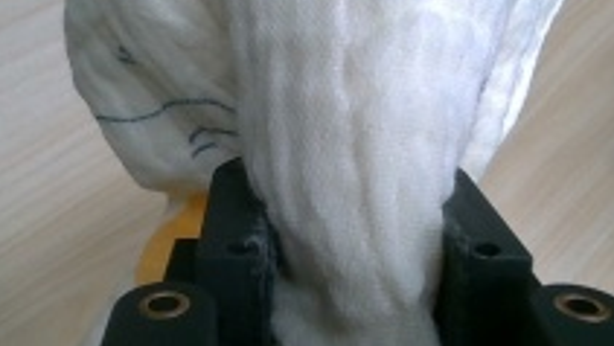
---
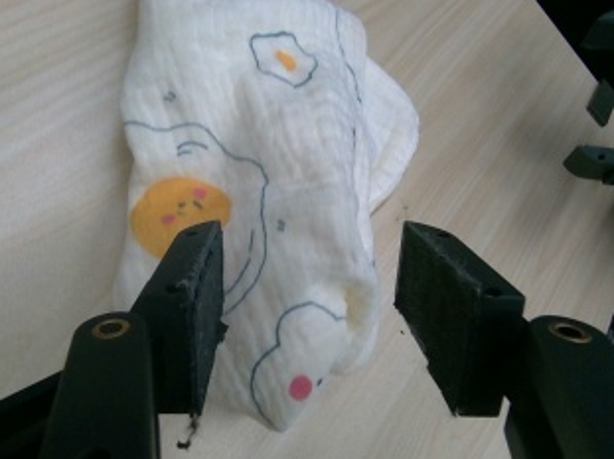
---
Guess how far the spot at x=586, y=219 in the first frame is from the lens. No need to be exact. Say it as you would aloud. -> thirty-seven centimetres
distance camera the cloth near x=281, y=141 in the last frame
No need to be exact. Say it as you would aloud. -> fifteen centimetres
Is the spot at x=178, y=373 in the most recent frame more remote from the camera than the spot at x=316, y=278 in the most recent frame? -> no
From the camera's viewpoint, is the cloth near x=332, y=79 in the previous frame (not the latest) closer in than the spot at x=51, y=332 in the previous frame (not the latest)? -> yes
